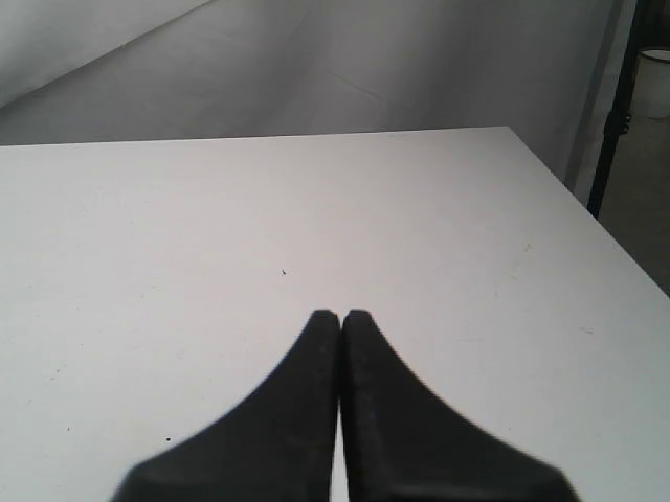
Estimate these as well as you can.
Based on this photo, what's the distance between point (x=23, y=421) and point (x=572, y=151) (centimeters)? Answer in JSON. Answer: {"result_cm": 92.9}
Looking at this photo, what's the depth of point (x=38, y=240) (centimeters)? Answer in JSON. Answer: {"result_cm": 48.0}
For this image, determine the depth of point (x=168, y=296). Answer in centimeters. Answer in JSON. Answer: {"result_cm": 41.3}
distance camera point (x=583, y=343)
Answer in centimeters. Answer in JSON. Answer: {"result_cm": 36.8}
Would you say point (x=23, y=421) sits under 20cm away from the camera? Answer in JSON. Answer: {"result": false}
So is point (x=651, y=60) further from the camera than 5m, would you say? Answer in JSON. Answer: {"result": false}
